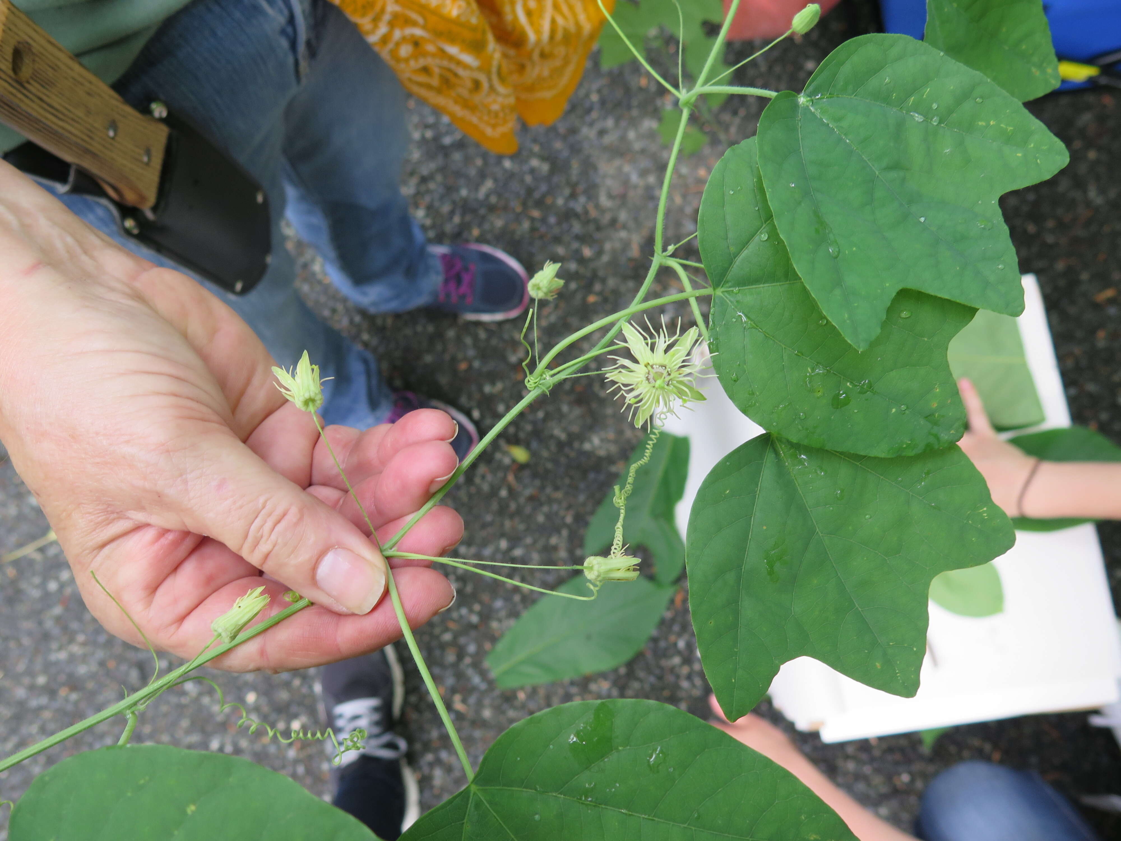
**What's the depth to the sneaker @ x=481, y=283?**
123.8 centimeters

